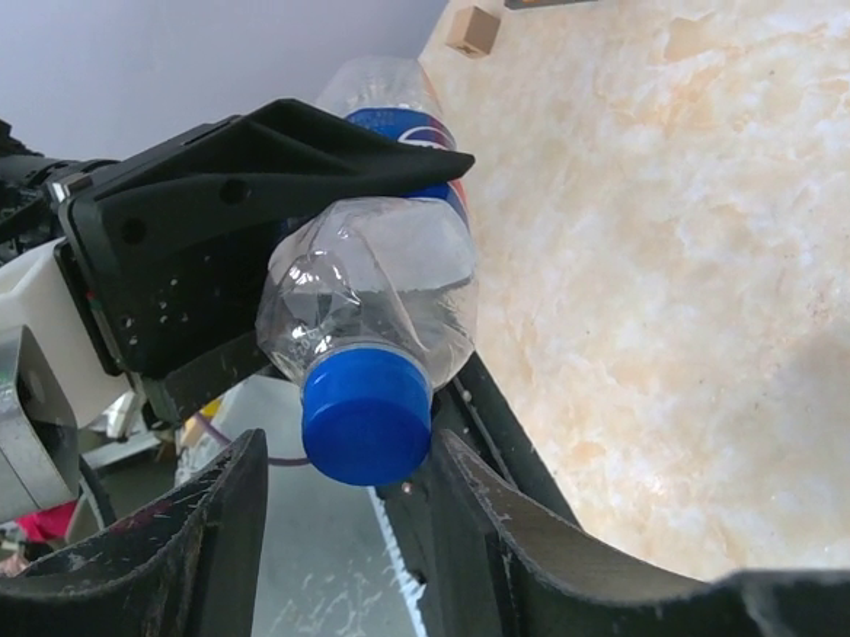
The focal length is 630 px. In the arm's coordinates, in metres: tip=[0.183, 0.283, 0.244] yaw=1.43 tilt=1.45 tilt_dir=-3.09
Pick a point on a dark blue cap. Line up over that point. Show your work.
Dark blue cap: at (366, 415)
Where the gripper would land: (818, 539)
Gap right in the image ≈ 0.015 m, after correcting for the viewing angle (in raw pixels, the point is left of the landing spot)
Gap up in the image ≈ 0.001 m
Image right, in the arm's axes = (cos(yaw), sin(yaw)) = (cos(1.43), sin(1.43)) = (0.140, 0.990)
Image up, in the arm's axes = (-sin(yaw), cos(yaw)) = (-0.990, 0.140)
Move = gap right · image right + gap up · image up = 0.015 · (0.140, 0.990) + 0.001 · (-0.990, 0.140) = (0.001, 0.015) m
Target = tip + move = (0.183, 0.283) + (0.001, 0.015) = (0.184, 0.298) m
Length of the move = √(0.001² + 0.015²) = 0.015 m
Lined up to begin with (within 0.02 m)? 0.015 < 0.02, so yes
